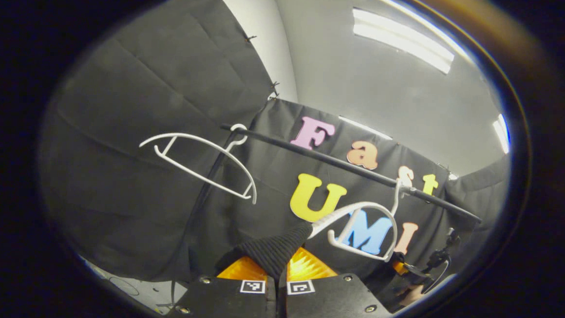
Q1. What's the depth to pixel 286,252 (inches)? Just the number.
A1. 3.6

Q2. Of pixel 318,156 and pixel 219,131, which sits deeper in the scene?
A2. pixel 219,131

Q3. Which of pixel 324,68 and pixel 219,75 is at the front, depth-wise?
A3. pixel 219,75

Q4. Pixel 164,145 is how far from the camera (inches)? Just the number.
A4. 24.2

